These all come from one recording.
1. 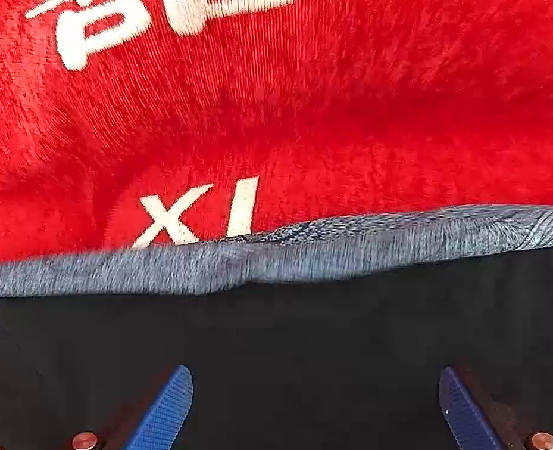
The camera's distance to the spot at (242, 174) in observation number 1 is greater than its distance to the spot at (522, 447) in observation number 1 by 19.6 cm.
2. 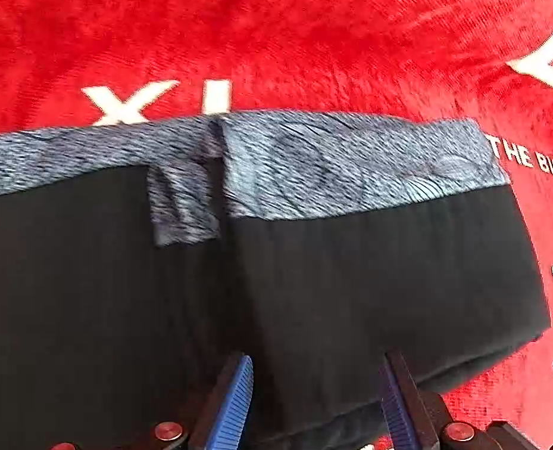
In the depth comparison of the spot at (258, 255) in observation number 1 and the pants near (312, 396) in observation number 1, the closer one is the pants near (312, 396) in observation number 1.
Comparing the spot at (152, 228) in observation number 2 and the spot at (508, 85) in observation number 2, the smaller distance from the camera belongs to the spot at (152, 228) in observation number 2.
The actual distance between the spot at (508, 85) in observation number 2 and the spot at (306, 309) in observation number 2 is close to 31.8 cm.
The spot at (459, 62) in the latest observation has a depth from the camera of 26.6 cm.
